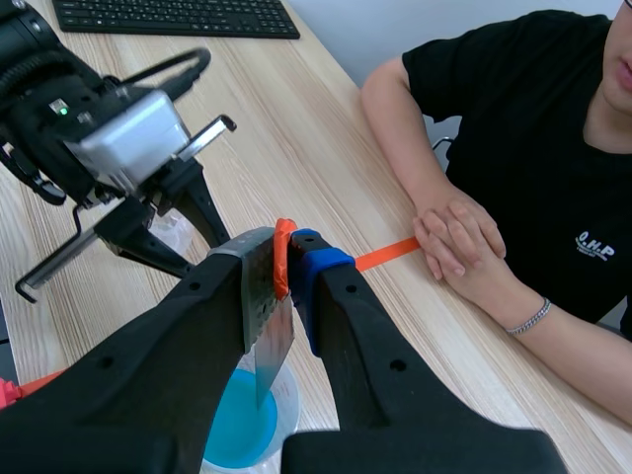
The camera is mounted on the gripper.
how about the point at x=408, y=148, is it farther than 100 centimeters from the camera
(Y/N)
N
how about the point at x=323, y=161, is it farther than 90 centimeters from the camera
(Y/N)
N
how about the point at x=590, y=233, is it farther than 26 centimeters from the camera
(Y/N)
Y
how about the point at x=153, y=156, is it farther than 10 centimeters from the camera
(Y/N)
Y
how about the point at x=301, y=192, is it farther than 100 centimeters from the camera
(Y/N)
N
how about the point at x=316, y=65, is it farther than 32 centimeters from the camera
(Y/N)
Y
